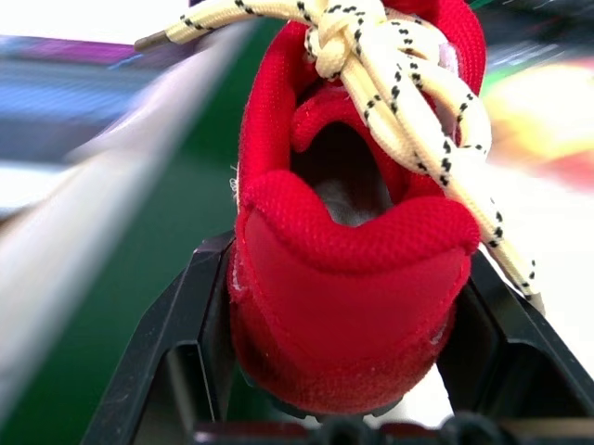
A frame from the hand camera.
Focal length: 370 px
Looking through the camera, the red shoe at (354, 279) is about 55 mm away.
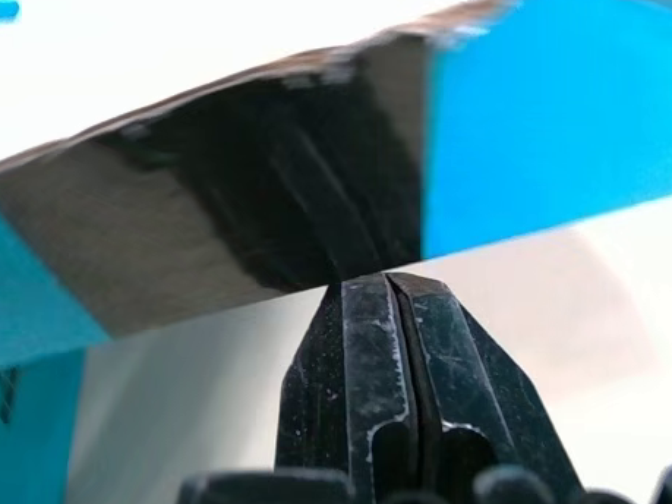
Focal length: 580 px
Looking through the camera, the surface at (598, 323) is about 217 mm away.
